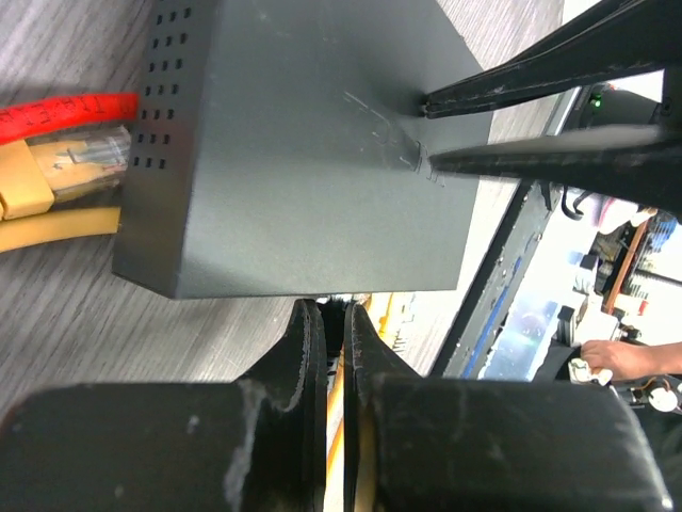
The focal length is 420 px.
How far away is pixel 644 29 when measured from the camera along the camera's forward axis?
0.313ft

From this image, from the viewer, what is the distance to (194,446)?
3.1 cm

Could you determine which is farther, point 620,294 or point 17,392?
point 620,294

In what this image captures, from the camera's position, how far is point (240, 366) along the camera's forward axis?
159 millimetres

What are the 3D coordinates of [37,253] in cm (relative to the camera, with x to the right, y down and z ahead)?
(-6.9, -0.1, 9.4)

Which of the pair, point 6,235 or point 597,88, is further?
point 597,88

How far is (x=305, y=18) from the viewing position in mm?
93

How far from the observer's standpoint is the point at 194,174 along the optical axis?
0.080 m

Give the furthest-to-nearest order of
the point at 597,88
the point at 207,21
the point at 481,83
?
the point at 597,88
the point at 481,83
the point at 207,21

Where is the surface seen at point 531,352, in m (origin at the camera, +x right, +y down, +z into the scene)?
(0.320, 0.159, 0.703)

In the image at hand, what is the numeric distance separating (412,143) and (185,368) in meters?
0.108

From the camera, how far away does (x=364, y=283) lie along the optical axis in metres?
0.138

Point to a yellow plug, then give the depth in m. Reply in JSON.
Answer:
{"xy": [60, 148], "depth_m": 0.087}

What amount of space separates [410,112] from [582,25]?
62 mm

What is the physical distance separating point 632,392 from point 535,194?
2.171ft

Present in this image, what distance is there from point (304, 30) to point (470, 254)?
259 millimetres

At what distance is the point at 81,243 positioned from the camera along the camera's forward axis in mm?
101

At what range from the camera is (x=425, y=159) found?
0.503 feet
